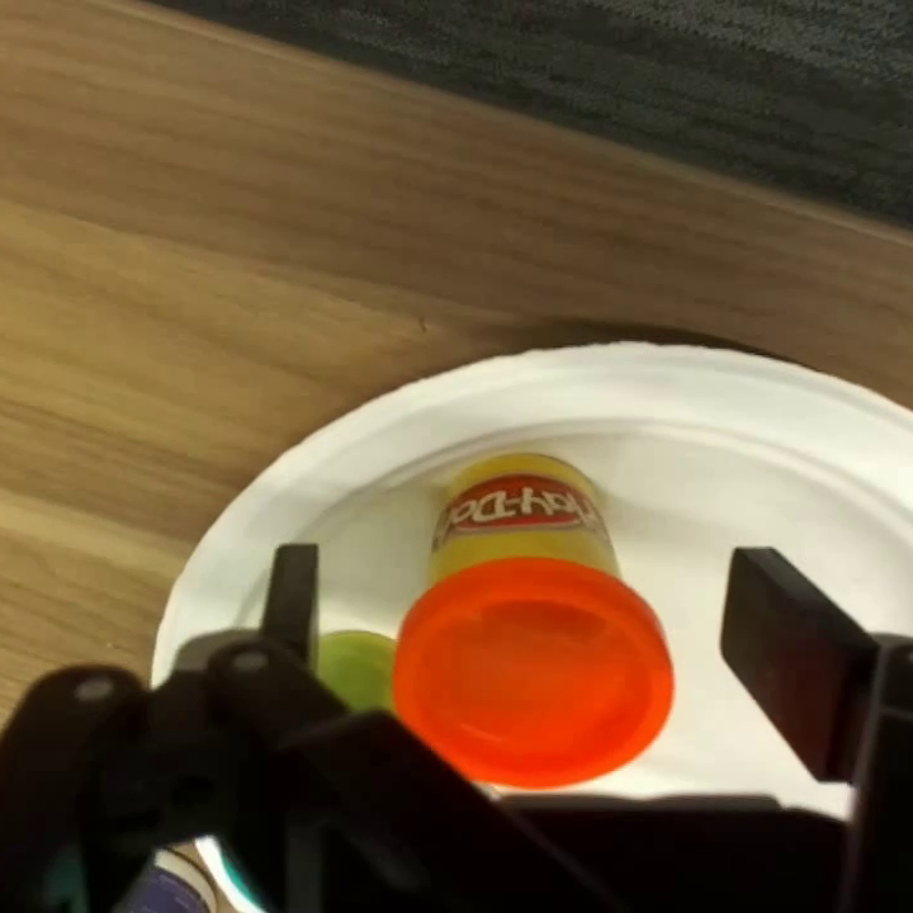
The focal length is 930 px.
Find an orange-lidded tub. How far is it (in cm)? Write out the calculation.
Location: (533, 663)
Opposite edges: (394, 686), (621, 579)
Apparent span = √((621 - 394)² + (686 - 579)²) = 251 px
Physical span ≈ 4.4 cm
Depth = focal length · physical span / apparent span = 930 · 4.4 / 251 = 16.3 cm
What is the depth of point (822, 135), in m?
1.151
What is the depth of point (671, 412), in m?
0.181
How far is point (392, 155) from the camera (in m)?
0.181
